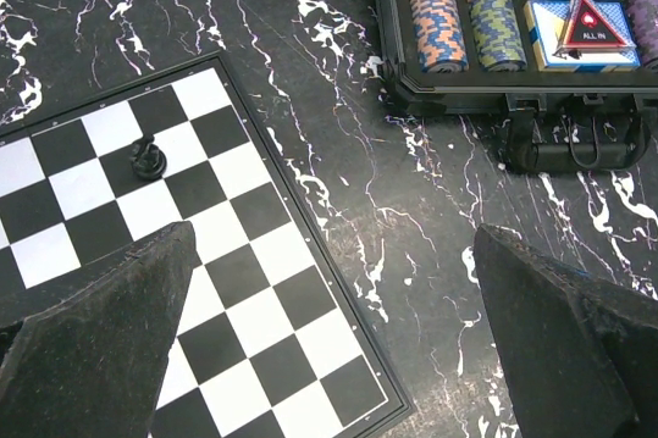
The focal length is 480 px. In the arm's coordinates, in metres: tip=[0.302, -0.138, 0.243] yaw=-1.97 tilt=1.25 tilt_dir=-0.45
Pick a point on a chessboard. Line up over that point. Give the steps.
Chessboard: at (280, 380)
Where the gripper would land: (287, 305)
Offset right in the image ~ -0.002 m
Offset up in the image ~ -0.049 m
Image right, in the arm's axes = (cos(yaw), sin(yaw)) = (cos(-1.97), sin(-1.97)) = (-0.389, -0.921)
Image up, in the arm's axes = (-sin(yaw), cos(yaw)) = (0.921, -0.389)
Move = offset right * image right + offset up * image up = -0.002 * (-0.389, -0.921) + (-0.049) * (0.921, -0.389) = (-0.044, 0.021) m
Target = tip + move = (0.302, -0.138) + (-0.044, 0.021) = (0.258, -0.117) m
Length of the move = sqrt((-0.044)**2 + 0.021**2) = 0.049 m
Lined up to begin with (within 0.02 m)? 0.049 >= 0.02, so no
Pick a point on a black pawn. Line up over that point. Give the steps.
Black pawn: at (149, 161)
Where the gripper would land: (287, 305)
Offset right in the image ~ -0.104 m
Offset up in the image ~ 0.095 m
Image right, in the arm's axes = (cos(yaw), sin(yaw)) = (cos(-1.97), sin(-1.97)) = (-0.389, -0.921)
Image up, in the arm's axes = (-sin(yaw), cos(yaw)) = (0.921, -0.389)
Move = offset right * image right + offset up * image up = -0.104 * (-0.389, -0.921) + 0.095 * (0.921, -0.389) = (0.128, 0.059) m
Target = tip + move = (0.302, -0.138) + (0.128, 0.059) = (0.430, -0.079) m
Length of the move = sqrt(0.128**2 + 0.059**2) = 0.141 m
Lined up to begin with (within 0.02 m)? 0.141 >= 0.02, so no
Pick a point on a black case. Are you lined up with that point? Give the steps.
Black case: at (637, 96)
Where the gripper would land: (287, 305)
Offset right in the image ~ 0.290 m
Offset up in the image ~ 0.179 m
Image right, in the arm's axes = (cos(yaw), sin(yaw)) = (cos(-1.97), sin(-1.97)) = (-0.389, -0.921)
Image up, in the arm's axes = (-sin(yaw), cos(yaw)) = (0.921, -0.389)
Move = offset right * image right + offset up * image up = 0.290 * (-0.389, -0.921) + 0.179 * (0.921, -0.389) = (0.052, -0.337) m
Target = tip + move = (0.302, -0.138) + (0.052, -0.337) = (0.354, -0.475) m
Length of the move = sqrt(0.052**2 + (-0.337)**2) = 0.341 m
Lined up (within 0.02 m)? 0.341 >= 0.02, so no
